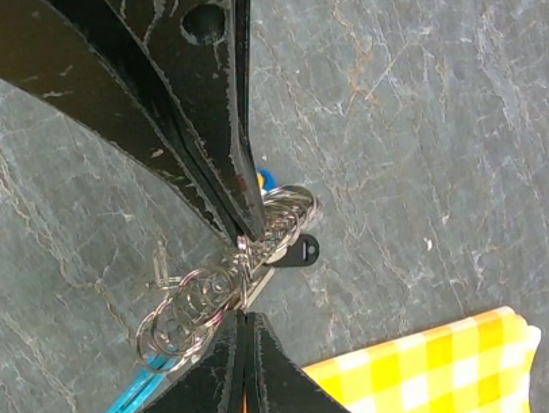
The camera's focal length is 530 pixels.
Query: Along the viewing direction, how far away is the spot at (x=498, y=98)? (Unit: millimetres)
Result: Looks like 448 mm.
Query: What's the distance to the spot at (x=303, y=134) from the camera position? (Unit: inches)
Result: Around 14.2 in.
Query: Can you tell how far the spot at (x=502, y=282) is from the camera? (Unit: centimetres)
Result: That's 45.1 cm.
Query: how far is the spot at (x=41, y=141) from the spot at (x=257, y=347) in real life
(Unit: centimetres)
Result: Around 21.9 cm.
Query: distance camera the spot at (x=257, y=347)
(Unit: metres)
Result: Roughly 0.114 m.
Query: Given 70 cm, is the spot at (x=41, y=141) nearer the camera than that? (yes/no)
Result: yes
